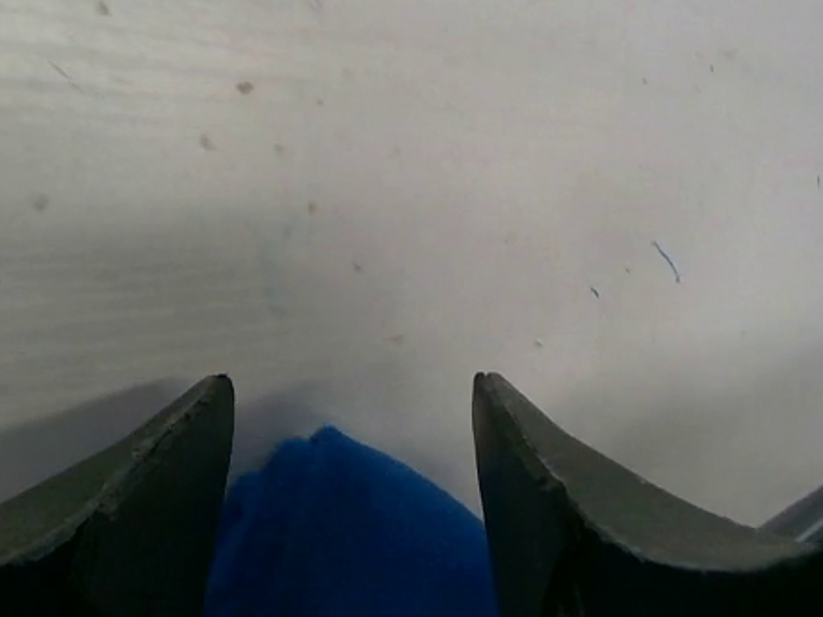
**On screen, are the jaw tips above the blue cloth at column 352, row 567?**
yes

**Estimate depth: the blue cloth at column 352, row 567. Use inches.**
6.5

